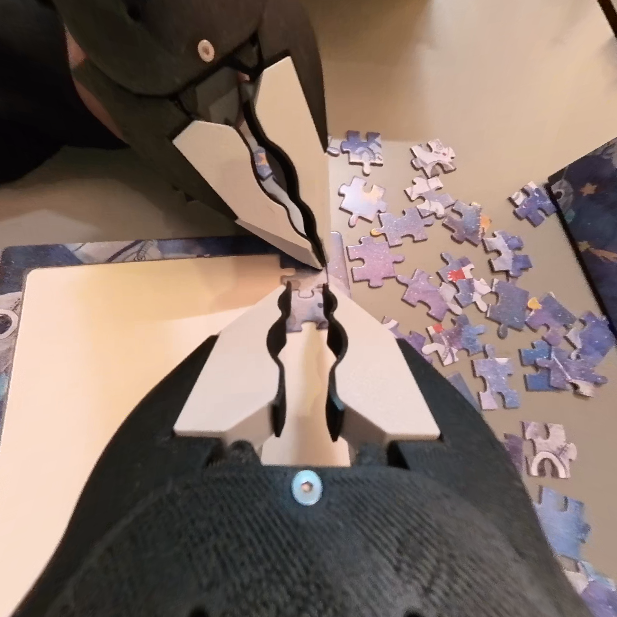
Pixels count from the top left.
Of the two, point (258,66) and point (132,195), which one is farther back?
point (132,195)

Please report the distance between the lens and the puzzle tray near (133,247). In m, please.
0.170

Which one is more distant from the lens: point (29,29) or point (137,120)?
point (29,29)

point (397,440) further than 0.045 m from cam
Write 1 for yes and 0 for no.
1

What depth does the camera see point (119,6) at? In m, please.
0.086

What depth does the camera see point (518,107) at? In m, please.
0.233

